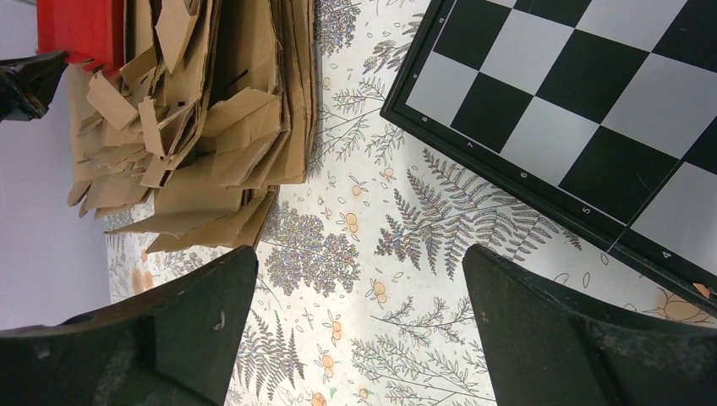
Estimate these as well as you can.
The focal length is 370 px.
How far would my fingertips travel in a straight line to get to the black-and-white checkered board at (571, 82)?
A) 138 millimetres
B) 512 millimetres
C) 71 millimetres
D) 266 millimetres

A

